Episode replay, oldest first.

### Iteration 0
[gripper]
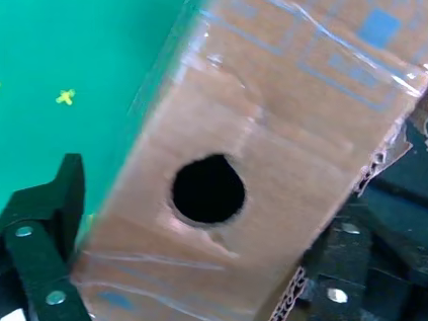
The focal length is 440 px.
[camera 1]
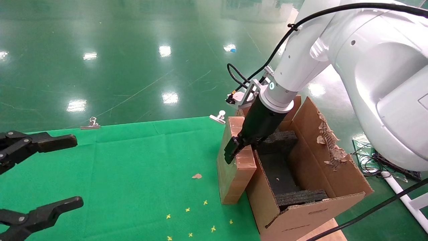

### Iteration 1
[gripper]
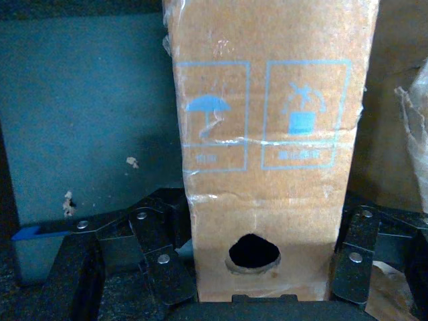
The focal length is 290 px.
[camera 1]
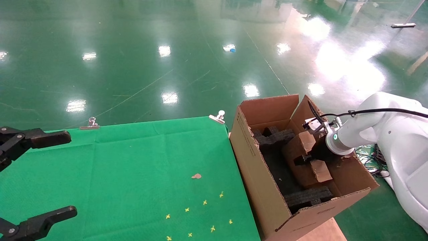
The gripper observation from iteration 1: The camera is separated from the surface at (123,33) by 0.215 m.
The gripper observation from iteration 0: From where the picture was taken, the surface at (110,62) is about 0.345 m away.
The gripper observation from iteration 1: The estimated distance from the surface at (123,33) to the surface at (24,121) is 0.096 m.
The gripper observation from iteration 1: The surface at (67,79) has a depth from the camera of 0.217 m.
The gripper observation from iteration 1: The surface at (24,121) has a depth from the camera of 0.220 m.
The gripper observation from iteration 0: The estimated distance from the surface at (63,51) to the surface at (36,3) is 0.041 m.
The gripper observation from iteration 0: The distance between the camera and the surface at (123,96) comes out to 0.357 m.
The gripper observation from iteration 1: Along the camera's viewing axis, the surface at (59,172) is 0.232 m out.
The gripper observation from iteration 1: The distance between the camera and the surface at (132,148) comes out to 0.235 m.
